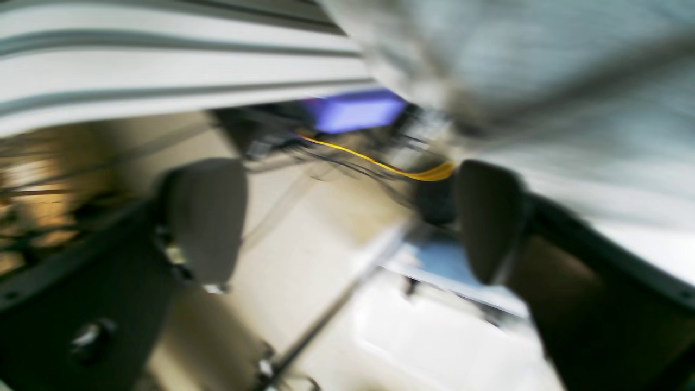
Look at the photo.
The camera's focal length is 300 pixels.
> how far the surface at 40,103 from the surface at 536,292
approx. 192 millimetres
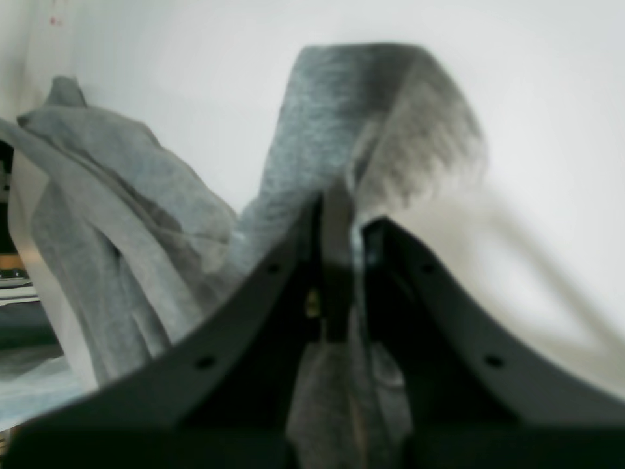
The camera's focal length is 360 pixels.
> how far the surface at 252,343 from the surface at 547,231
approx. 102 millimetres
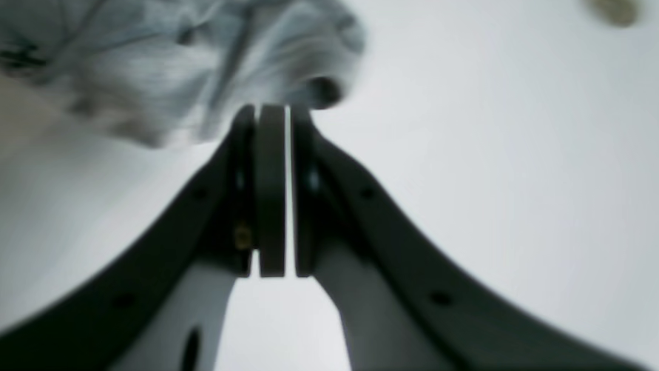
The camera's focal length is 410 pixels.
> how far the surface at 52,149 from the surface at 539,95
approx. 464 millimetres
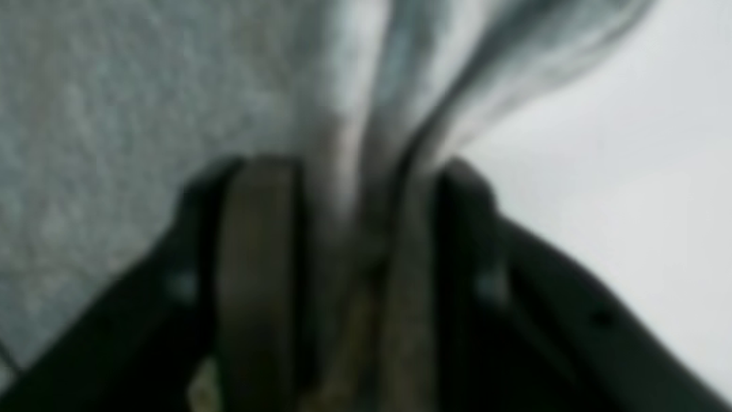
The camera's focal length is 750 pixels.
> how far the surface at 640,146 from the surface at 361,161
approx. 37 millimetres
